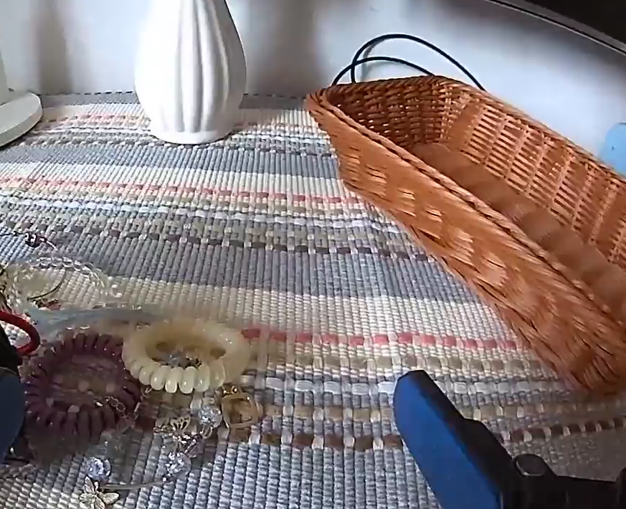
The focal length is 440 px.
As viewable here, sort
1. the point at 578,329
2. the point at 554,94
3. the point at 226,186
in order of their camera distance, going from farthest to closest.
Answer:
the point at 554,94 > the point at 226,186 > the point at 578,329

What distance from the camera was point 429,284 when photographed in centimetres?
25.7

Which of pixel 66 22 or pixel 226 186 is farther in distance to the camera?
pixel 66 22

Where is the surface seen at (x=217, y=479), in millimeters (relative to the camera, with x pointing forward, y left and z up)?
(151, 33, -87)

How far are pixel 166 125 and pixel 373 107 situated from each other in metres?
0.172

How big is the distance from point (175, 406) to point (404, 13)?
439 millimetres

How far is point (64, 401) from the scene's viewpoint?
16.1 cm

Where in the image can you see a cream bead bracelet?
(189,353)

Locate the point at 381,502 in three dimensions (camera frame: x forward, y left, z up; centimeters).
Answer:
(15.3, -3.2, -9.6)

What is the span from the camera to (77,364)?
0.580ft

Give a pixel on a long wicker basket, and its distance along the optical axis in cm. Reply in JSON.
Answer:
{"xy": [523, 213], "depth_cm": 31.2}

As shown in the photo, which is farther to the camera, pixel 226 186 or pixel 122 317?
pixel 226 186

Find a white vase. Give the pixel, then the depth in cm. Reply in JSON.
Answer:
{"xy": [189, 56], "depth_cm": 30.4}

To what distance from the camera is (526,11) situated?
1.070 ft

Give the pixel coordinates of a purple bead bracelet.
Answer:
(78, 389)

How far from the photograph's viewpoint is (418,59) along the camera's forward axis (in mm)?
455

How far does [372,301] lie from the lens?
239 millimetres

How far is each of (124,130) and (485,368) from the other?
0.350 m

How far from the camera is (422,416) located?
98mm

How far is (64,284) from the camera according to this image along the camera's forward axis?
21.4 cm

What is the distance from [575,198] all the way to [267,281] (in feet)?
0.842
